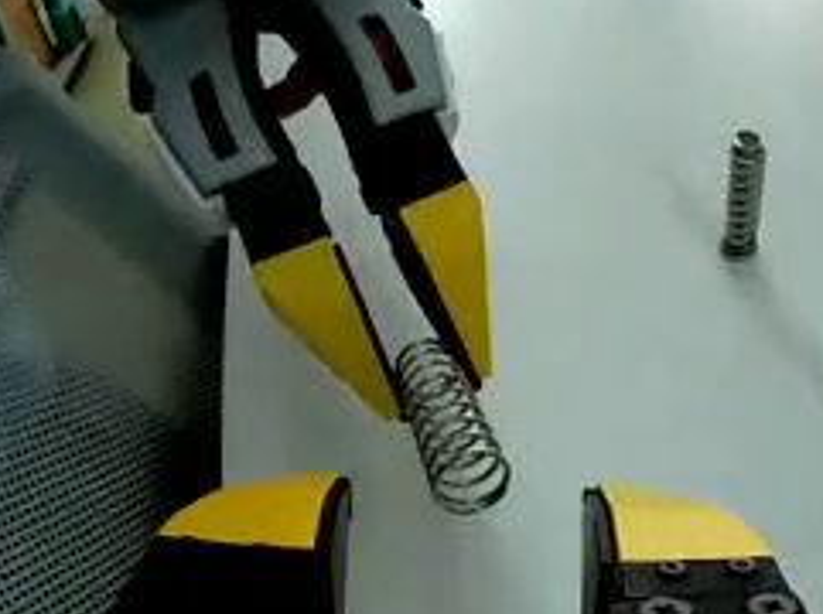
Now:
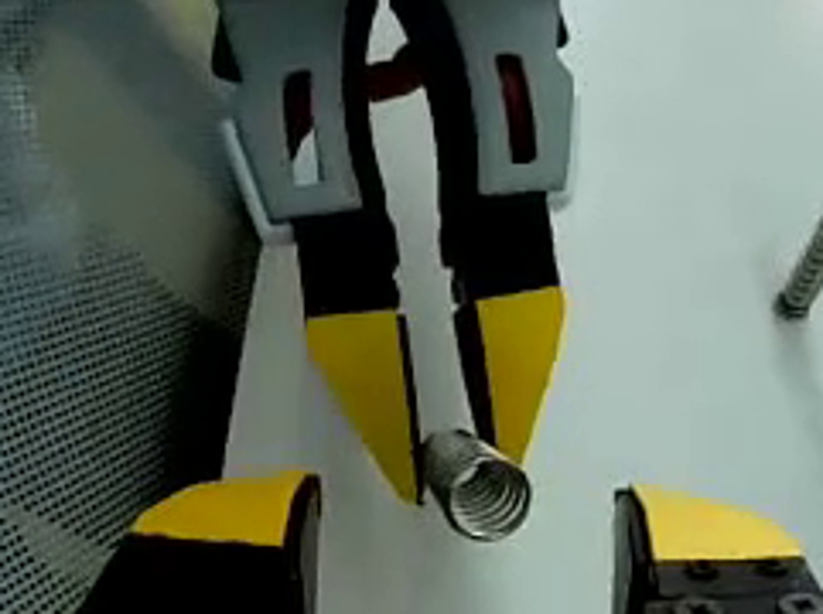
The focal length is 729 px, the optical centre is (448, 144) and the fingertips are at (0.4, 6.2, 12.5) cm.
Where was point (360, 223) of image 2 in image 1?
[280, 175]
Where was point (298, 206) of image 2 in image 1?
[224, 176]
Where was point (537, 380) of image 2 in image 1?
[477, 269]
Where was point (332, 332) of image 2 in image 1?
[281, 271]
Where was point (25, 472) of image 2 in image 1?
[24, 558]
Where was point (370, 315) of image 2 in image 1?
[309, 248]
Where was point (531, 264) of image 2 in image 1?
[439, 176]
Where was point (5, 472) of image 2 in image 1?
[4, 559]
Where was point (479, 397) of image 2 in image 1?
[432, 305]
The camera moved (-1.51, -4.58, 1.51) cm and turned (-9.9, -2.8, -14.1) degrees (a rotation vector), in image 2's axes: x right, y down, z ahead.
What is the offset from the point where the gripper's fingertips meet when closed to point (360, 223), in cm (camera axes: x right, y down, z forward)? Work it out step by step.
Same point in image 1: (280, 175)
Lens distortion: small
Corrected for the turn = (280, 175) rotated by (9.9, 2.8, 14.1) degrees = (328, 12)
Parallax in y = 12 - 223 = -211 px
Pixels from centre = 12 - 144 = -132 px
Depth = (focal length * move down - pixels from centre * move ahead) / parallax = (729 * (-4.58) - (-132) * 1.51) / (-211) = (-3338.82 - (-199.32)) / (-211) = -3139.5 / (-211) = 14.9 cm
Right of the camera = (x - centre x) * depth / focal length = (360 - 448) * 14.9 / 729 = -1.8 cm
Down from the camera = (y - centre y) * depth / focal length = (223 - 144) * 14.9 / 729 = 1.6 cm
From the fingertips = (right, down, depth) - fingertips = (-1.8, 1.6, 14.9) - (0.4, 6.2, 12.5) = (-2.2, -4.6, 2.4) cm
Between the fingers? no
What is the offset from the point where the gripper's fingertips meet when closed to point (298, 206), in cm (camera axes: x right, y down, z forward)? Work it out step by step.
Same point in image 1: (224, 176)
Lens distortion: small
Corrected for the turn = (224, 176) rotated by (9.9, 2.8, 14.1) degrees = (274, 0)
Parallax in y = 0 - 206 = -206 px
Pixels from centre = 0 - 144 = -144 px
Depth = (focal length * move down - pixels from centre * move ahead) / parallax = (729 * (-4.58) - (-144) * 1.51) / (-206) = (-3338.82 - (-217.44)) / (-206) = -3121.38 / (-206) = 15.2 cm
Right of the camera = (x - centre x) * depth / focal length = (298 - 448) * 15.2 / 729 = -3.1 cm
Down from the camera = (y - centre y) * depth / focal length = (206 - 144) * 15.2 / 729 = 1.3 cm
From the fingertips = (right, down, depth) - fingertips = (-3.1, 1.3, 15.2) - (0.4, 6.2, 12.5) = (-3.5, -4.9, 2.7) cm
Between the fingers? no
